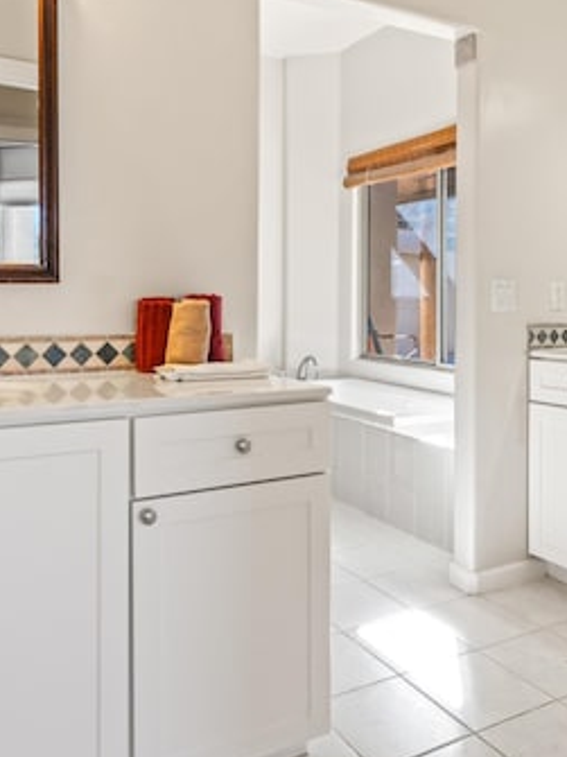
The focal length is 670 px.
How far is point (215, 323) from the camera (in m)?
1.903
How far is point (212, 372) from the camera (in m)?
1.629
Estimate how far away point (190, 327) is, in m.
1.765
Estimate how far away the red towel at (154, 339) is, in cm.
183.0
